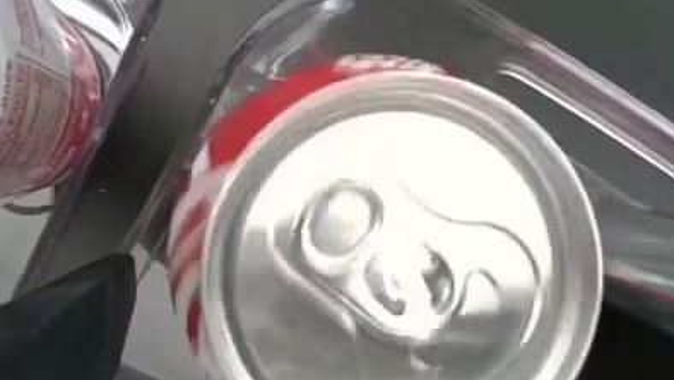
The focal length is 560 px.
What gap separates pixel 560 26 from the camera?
230mm

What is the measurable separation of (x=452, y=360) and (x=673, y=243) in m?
0.220

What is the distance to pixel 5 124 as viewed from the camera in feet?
0.264

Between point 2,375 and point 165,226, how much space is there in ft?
0.442

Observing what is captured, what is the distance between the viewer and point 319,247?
7.4 centimetres

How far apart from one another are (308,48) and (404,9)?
1.59 inches

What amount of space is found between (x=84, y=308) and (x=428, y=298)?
0.166ft

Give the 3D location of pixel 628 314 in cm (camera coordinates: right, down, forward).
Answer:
(4.1, 1.8, 8.4)

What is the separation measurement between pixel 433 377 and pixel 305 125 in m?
0.038

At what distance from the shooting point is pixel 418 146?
7.6 centimetres

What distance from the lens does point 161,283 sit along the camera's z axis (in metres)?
0.193

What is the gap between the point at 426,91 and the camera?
0.248 ft

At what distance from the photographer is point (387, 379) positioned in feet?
0.251

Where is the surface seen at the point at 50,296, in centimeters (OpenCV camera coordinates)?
(-4.2, 1.6, 7.7)

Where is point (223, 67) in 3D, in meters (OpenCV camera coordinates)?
(-0.041, -0.044, 0.193)

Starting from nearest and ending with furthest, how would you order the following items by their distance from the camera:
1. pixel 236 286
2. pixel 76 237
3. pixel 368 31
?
pixel 236 286
pixel 76 237
pixel 368 31

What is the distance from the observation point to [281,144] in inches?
2.86

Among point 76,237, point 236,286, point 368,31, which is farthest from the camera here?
point 368,31

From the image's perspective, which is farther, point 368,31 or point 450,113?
point 368,31

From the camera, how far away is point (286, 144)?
7.3cm

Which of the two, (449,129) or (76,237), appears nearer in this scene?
(449,129)

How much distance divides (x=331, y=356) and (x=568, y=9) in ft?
0.672
